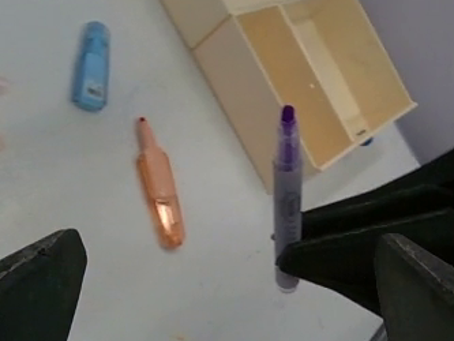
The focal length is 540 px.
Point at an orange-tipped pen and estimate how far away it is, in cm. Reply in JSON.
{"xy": [154, 168], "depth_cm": 45.7}
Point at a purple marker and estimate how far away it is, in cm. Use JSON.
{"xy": [288, 164], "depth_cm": 18.9}
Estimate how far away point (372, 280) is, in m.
0.224
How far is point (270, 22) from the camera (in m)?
0.555
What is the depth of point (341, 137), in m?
0.559
